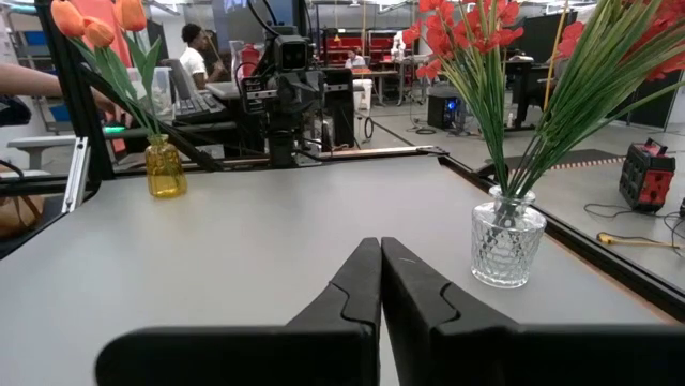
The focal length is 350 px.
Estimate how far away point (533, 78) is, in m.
4.95
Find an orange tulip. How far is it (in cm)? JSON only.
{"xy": [136, 23], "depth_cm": 46.5}
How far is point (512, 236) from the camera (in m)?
0.36
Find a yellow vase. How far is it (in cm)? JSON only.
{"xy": [167, 183], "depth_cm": 65.3}
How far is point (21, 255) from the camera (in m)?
0.46
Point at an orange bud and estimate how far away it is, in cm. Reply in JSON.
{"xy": [67, 17], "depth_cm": 47.4}
